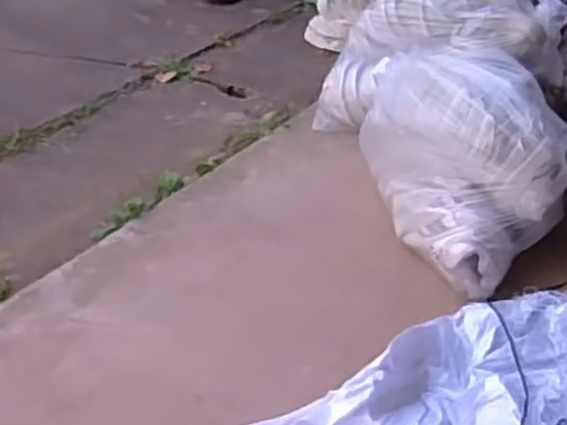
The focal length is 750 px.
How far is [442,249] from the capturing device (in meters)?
1.294

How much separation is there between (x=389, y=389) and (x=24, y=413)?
0.523 meters

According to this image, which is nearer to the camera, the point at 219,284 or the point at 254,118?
the point at 219,284

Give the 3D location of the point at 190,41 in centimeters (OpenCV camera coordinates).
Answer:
(-26.8, -50.8, 225.7)

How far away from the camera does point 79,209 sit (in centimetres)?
158.8

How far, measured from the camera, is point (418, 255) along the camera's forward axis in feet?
4.517

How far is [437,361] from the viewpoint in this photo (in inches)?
45.08

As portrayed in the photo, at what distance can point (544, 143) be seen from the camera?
48.50 inches

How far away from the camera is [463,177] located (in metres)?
1.295

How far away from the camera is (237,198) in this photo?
5.142 feet

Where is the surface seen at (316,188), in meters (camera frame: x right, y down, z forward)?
(0.069, -0.050, 1.554)

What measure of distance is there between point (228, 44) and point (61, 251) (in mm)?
981

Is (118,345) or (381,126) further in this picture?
(381,126)

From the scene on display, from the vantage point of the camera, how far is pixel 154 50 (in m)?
2.184

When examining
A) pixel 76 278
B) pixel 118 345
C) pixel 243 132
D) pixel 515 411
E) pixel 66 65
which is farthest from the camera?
pixel 66 65

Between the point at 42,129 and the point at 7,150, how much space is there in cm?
9.3

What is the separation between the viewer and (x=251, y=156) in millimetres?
1684

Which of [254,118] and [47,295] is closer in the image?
[47,295]

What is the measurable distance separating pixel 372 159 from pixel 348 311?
0.357 meters

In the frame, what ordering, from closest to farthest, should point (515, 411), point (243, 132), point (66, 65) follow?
point (515, 411) < point (243, 132) < point (66, 65)

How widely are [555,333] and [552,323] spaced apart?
0.021 meters

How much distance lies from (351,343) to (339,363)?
4.4cm

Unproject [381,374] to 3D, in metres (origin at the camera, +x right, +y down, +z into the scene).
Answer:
(0.136, 0.223, 1.040)
